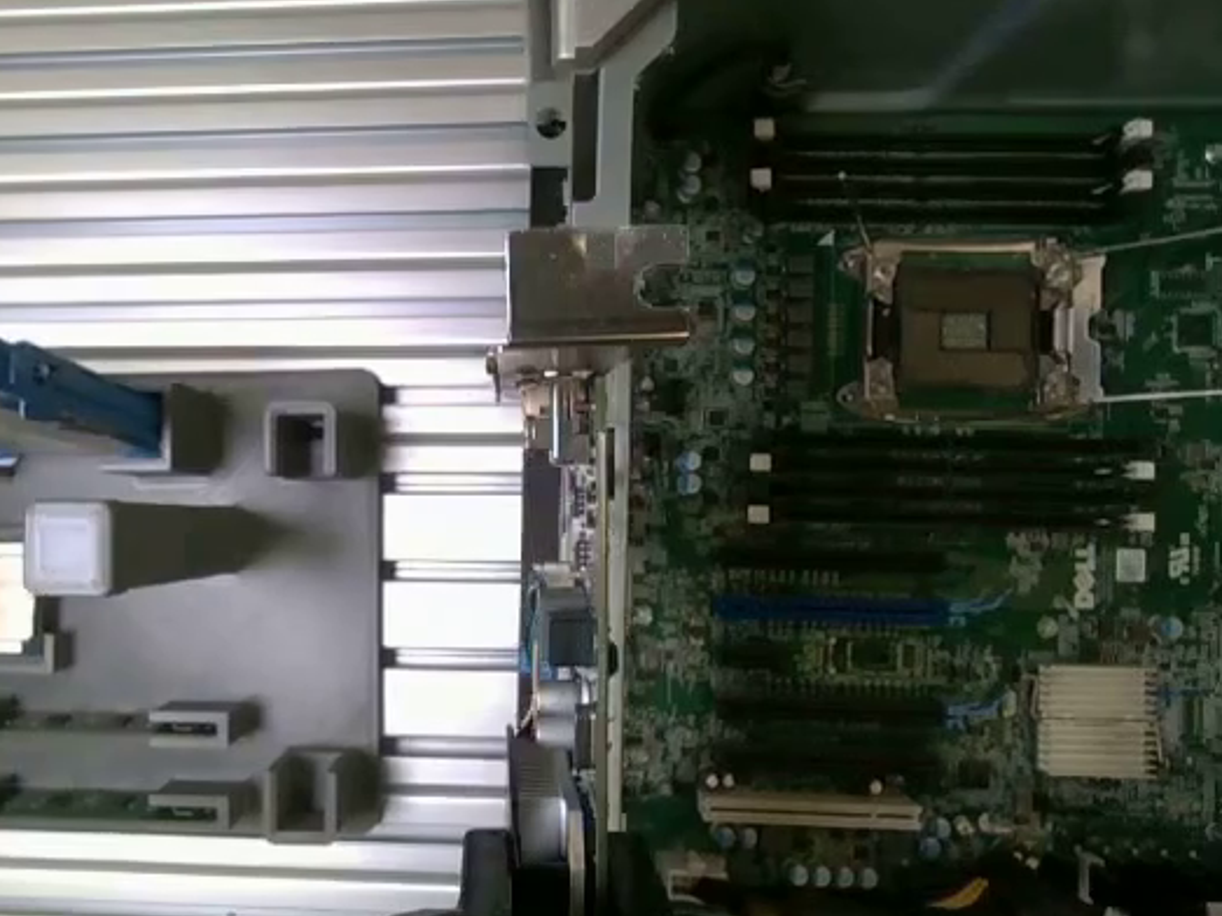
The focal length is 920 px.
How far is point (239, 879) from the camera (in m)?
0.41
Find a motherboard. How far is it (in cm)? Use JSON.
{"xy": [928, 641], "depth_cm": 37.5}
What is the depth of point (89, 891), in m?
0.42
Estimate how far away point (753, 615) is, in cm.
38.0
